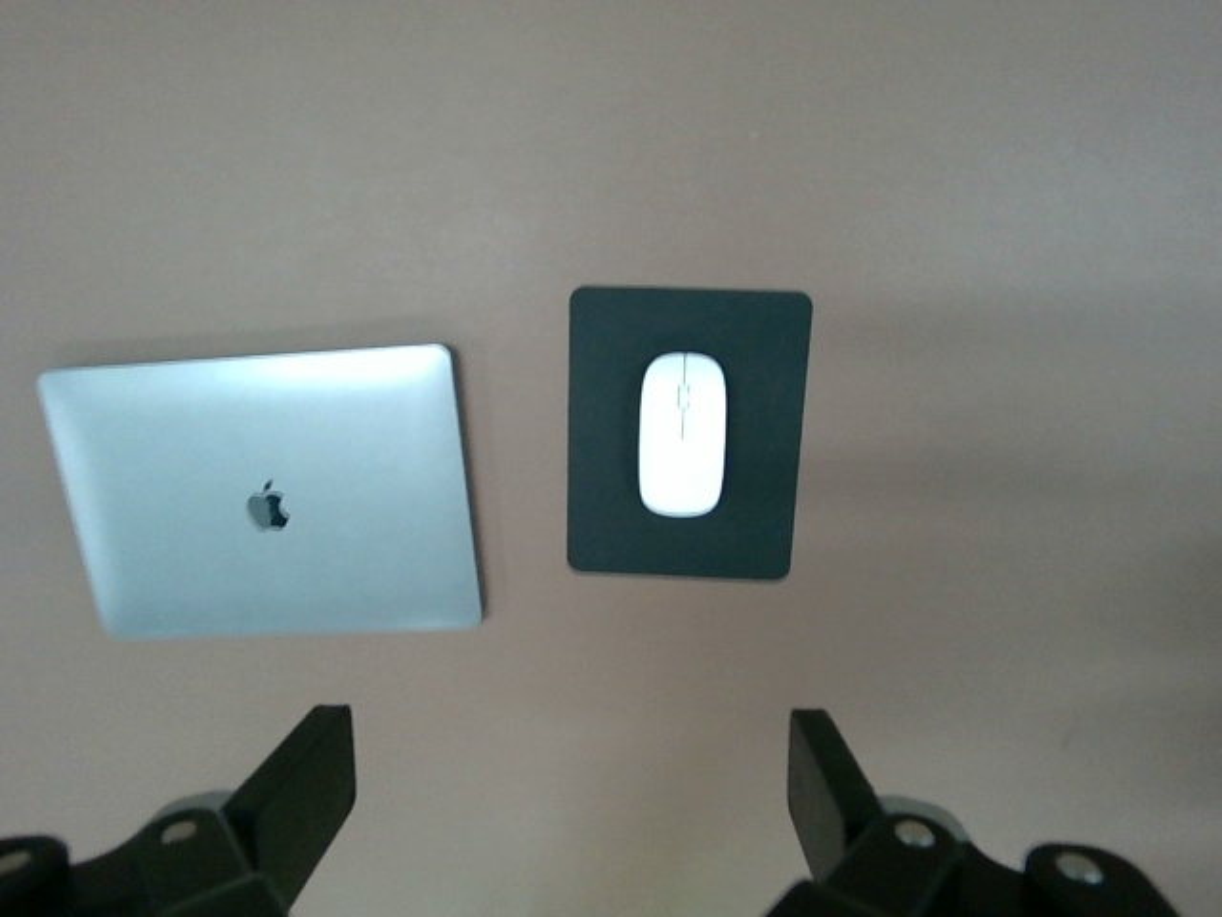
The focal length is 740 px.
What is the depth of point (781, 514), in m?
0.535
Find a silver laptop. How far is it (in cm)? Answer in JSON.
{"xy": [256, 495], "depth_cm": 54.4}
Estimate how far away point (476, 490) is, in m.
0.543
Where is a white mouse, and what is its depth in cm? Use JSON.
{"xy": [680, 453], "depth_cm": 50.6}
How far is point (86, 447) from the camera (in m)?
0.543
